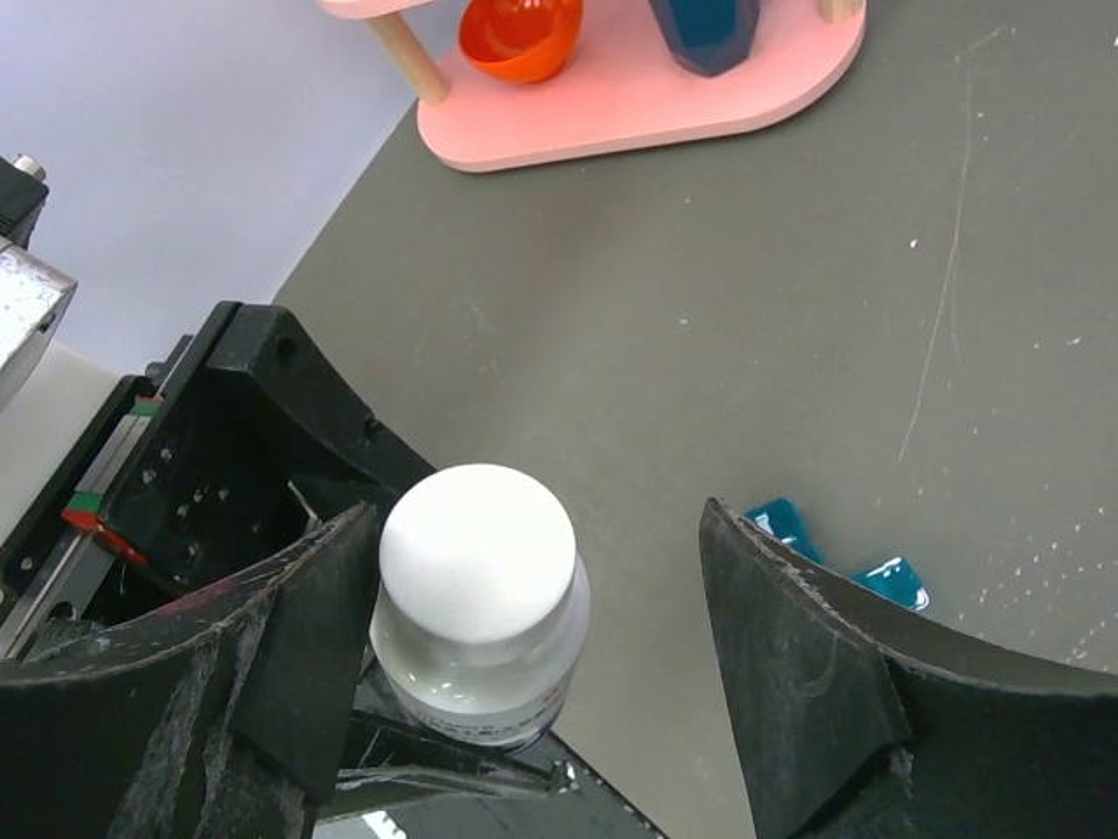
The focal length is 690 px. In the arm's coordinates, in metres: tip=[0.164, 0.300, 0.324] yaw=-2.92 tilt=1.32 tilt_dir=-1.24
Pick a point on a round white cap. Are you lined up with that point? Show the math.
Round white cap: at (479, 546)
Going straight down, the gripper lands at: (541, 518)
Error right in the picture ≈ -0.006 m
Error up in the picture ≈ -0.010 m
Picture right, in the arm's axes = (cos(yaw), sin(yaw)) = (cos(-2.92), sin(-2.92)) = (-0.976, -0.220)
Picture up, in the arm's axes = (-sin(yaw), cos(yaw)) = (0.220, -0.976)
Move = error right × picture right + error up × picture up = -0.006 × (-0.976, -0.220) + (-0.010) × (0.220, -0.976) = (0.004, 0.011) m
Goal = tip + move = (0.164, 0.300) + (0.004, 0.011) = (0.168, 0.311) m
Length of the move = √(0.004² + 0.011²) = 0.012 m
Lined up (within 0.02 m)? 0.012 < 0.02, so yes
